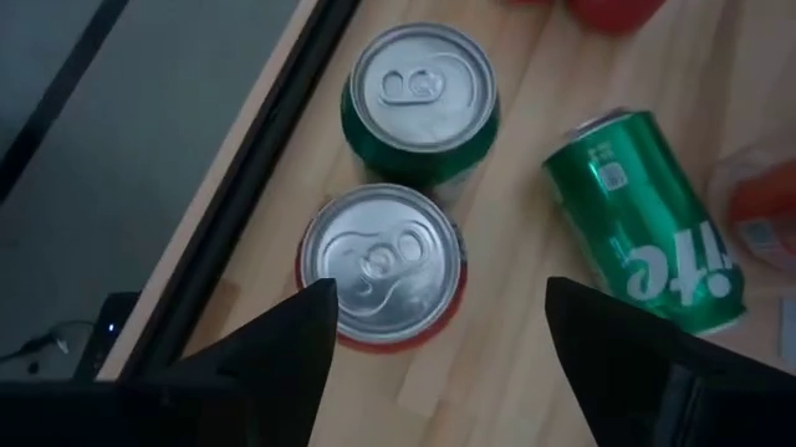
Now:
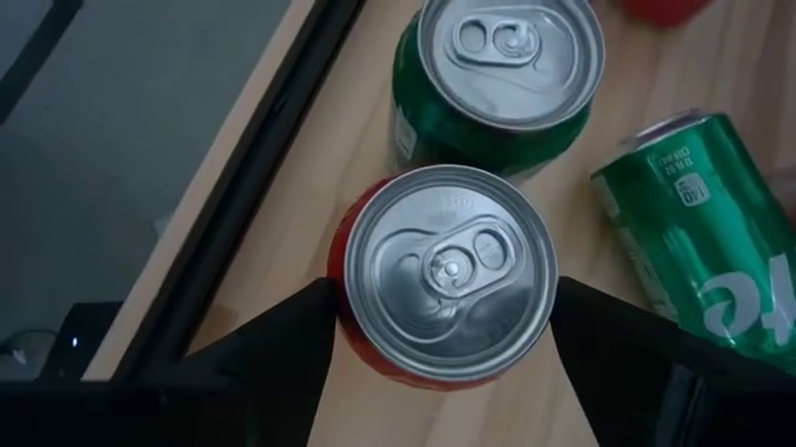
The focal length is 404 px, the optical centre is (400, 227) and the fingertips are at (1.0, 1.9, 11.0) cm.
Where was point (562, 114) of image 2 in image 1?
[467, 134]
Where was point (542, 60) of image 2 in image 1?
[448, 94]
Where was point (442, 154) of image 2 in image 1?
[383, 172]
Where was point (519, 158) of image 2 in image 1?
[439, 171]
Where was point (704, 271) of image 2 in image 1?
[629, 245]
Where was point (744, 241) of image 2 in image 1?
[657, 219]
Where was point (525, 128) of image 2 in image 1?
[437, 150]
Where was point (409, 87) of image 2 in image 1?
[351, 125]
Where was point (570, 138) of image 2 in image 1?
[484, 148]
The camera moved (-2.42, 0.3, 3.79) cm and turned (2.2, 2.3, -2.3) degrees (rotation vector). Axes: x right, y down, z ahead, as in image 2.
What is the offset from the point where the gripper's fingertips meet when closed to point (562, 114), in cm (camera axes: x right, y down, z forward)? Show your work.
In image 1: (467, 134)
Lens distortion: small
Without the rotation = (467, 134) rotated by (-2.2, -2.3, 2.3) degrees = (453, 153)
Shift in x = 453 - 562 = -109 px
Pixels from centre = 453 - 400 = 53 px
Depth = (focal length * move right - pixels from centre * move ahead) / shift = (404 * (-2.42) - 53 * 3.79) / (-109) = (-977.68 - 200.87) / (-109) = -1178.55 / (-109) = 10.8 cm
Right of the camera = (x - centre x) * depth / focal length = (562 - 400) * 10.8 / 404 = 4.3 cm
Down from the camera = (y - centre y) * depth / focal length = (114 - 227) * 10.8 / 404 = -3.0 cm
Offset = (right, down, depth) - fingertips = (4.3, -3.0, 10.8) - (1.0, 1.9, 11.0) = (3.3, -4.9, -0.2) cm
Would closing now pinch that exact spot? no
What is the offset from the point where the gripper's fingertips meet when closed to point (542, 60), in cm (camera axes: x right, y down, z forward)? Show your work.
In image 1: (448, 94)
Lens distortion: small
Without the rotation = (448, 94) rotated by (-2.2, -2.3, 2.3) degrees = (436, 113)
Shift in x = 436 - 542 = -106 px
Pixels from centre = 436 - 400 = 36 px
Depth = (focal length * move right - pixels from centre * move ahead) / shift = (404 * (-2.42) - 36 * 3.79) / (-106) = (-977.68 - 136.44) / (-106) = -1114.12 / (-106) = 10.5 cm
Right of the camera = (x - centre x) * depth / focal length = (542 - 400) * 10.5 / 404 = 3.7 cm
Down from the camera = (y - centre y) * depth / focal length = (60 - 227) * 10.5 / 404 = -4.3 cm
Offset = (right, down, depth) - fingertips = (3.7, -4.3, 10.5) - (1.0, 1.9, 11.0) = (2.7, -6.2, -0.5) cm
Would closing now pinch that exact spot? no
